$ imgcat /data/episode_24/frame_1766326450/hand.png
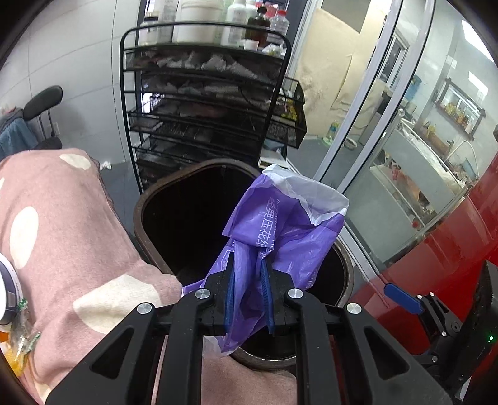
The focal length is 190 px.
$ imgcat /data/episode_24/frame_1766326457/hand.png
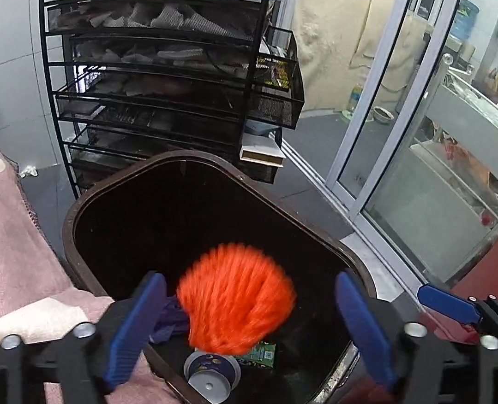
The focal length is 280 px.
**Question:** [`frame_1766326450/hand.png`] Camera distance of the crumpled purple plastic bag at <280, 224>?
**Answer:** approx. 0.120 metres

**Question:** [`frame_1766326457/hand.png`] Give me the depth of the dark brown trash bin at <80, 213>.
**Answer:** approx. 0.252 metres

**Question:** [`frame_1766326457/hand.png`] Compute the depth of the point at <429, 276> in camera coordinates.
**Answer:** approx. 0.952 metres

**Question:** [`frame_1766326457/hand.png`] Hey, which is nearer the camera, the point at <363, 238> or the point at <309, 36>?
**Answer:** the point at <363, 238>

